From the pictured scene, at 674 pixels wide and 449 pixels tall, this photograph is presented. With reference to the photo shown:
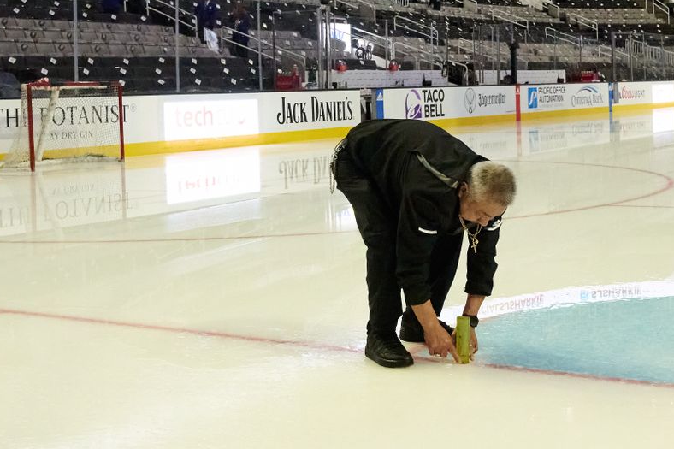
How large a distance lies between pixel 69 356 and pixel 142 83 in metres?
12.3

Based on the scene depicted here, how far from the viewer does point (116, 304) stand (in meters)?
4.61

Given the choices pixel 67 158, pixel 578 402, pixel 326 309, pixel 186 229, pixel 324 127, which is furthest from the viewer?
pixel 324 127

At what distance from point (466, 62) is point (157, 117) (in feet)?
32.5

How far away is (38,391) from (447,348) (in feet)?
4.59

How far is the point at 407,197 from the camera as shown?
301 centimetres

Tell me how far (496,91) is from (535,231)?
57.8 ft

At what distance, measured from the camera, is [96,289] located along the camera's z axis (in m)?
4.96

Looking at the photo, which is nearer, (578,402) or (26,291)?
(578,402)

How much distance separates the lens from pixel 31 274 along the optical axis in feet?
17.8

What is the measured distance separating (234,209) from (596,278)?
4.10 m

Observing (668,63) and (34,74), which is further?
(668,63)

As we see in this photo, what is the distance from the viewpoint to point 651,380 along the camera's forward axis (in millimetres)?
3173

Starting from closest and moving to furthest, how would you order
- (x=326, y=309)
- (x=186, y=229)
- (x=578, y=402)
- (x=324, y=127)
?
(x=578, y=402), (x=326, y=309), (x=186, y=229), (x=324, y=127)

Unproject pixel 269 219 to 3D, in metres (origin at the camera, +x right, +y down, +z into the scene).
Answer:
(-0.54, -0.04, 7.62)

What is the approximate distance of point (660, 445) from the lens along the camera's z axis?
8.53 feet

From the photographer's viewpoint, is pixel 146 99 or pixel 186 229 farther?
pixel 146 99

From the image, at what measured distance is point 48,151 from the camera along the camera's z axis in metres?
13.4

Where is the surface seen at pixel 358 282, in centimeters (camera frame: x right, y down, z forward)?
(11, 31, 501)

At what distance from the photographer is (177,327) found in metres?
4.09

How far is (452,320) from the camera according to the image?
411cm

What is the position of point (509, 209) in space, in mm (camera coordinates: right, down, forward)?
(1405, -119, 7764)

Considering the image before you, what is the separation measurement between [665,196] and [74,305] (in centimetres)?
574
